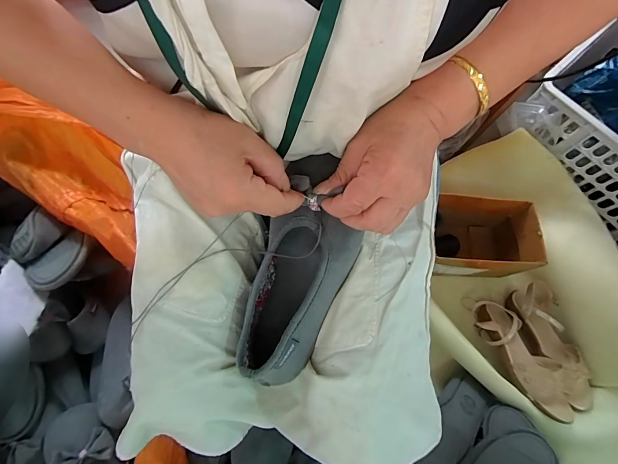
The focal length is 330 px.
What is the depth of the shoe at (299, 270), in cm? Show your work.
Edge pixels: (331, 154), (267, 386)
Real span across the view ~ 23.9 cm
Apparent span = sqrt((331 - 267)**2 + (386 - 154)**2) = 241 px
Distance = focal length * real span / apparent span = 330 * 23.9 / 241 = 32.7 cm
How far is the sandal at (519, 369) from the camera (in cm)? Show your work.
Edge pixels: (480, 301), (566, 423)
Real span across the view ~ 30.6 cm
Apparent span = sqrt((566 - 480)**2 + (423 - 301)**2) = 149 px
Distance = focal length * real span / apparent span = 330 * 30.6 / 149 = 67.8 cm
